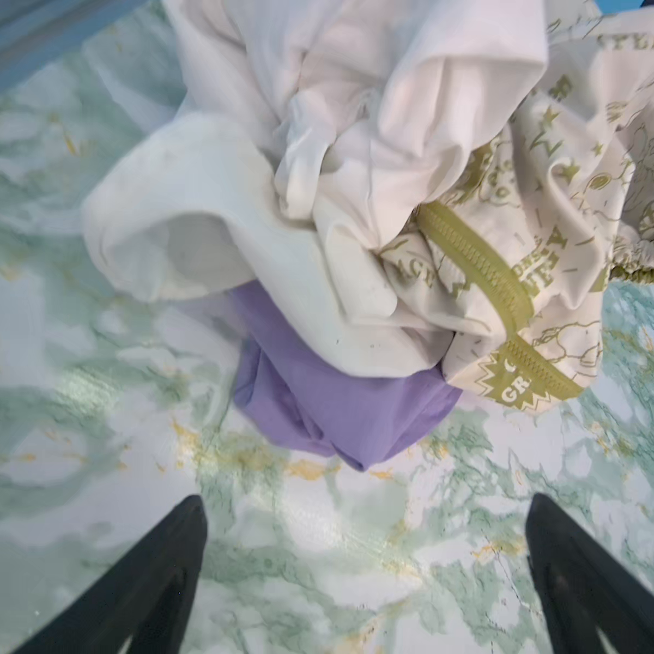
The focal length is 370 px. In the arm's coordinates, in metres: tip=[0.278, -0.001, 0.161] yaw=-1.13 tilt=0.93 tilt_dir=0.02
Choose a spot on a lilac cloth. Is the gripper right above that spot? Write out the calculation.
Lilac cloth: pixel (345, 407)
Where the gripper would land: (236, 481)
Offset right in the image: about 0.045 m
Offset up in the image: about 0.037 m
Image right, in the arm's axes = (cos(yaw), sin(yaw)) = (cos(-1.13), sin(-1.13)) = (0.427, -0.904)
Image up, in the arm's axes = (-sin(yaw), cos(yaw)) = (0.904, 0.427)
Move = offset right * image right + offset up * image up = 0.045 * (0.427, -0.904) + 0.037 * (0.904, 0.427) = (0.053, -0.025) m
Goal = tip + move = (0.278, -0.001) + (0.053, -0.025) = (0.331, -0.026) m
Distance to move = sqrt(0.053^2 + (-0.025)^2) = 0.059 m
Lined up (within 0.02 m)? 0.059 >= 0.02, so no
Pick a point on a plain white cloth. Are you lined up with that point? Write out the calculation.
Plain white cloth: pixel (328, 113)
Where the gripper would land: (236, 481)
Offset right in the image: about 0.000 m
Offset up in the image: about 0.152 m
Image right, in the arm's axes = (cos(yaw), sin(yaw)) = (cos(-1.13), sin(-1.13)) = (0.427, -0.904)
Image up, in the arm's axes = (-sin(yaw), cos(yaw)) = (0.904, 0.427)
Move = offset right * image right + offset up * image up = 0.000 * (0.427, -0.904) + 0.152 * (0.904, 0.427) = (0.137, 0.065) m
Goal = tip + move = (0.278, -0.001) + (0.137, 0.065) = (0.415, 0.064) m
Distance to move = sqrt(0.137^2 + 0.065^2) = 0.152 m
Lined up (within 0.02 m)? 0.152 >= 0.02, so no
